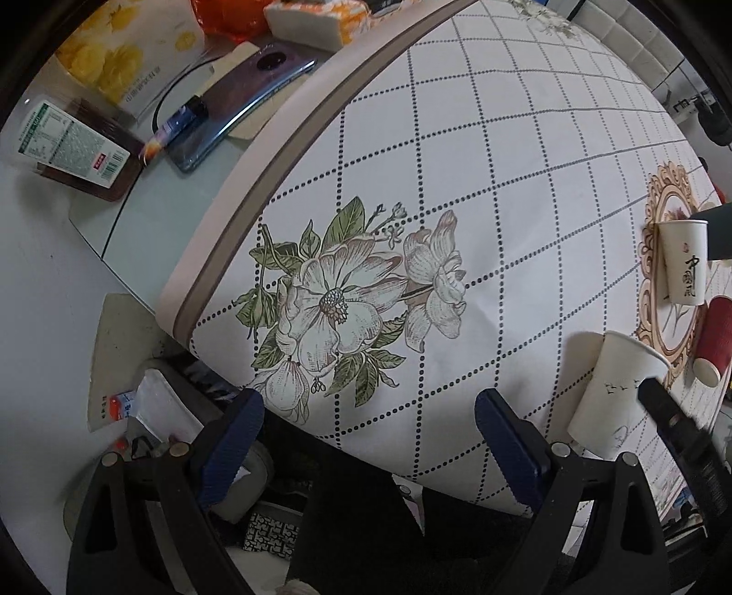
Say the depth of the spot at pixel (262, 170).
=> 0.182 m
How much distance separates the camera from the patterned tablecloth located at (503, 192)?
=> 0.179 m
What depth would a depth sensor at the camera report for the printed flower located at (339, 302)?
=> 0.183 m
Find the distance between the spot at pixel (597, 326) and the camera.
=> 0.180 m
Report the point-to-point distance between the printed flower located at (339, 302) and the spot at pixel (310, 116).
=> 0.149 m
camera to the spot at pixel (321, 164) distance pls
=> 0.182 m
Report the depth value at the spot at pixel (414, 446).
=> 0.183 m
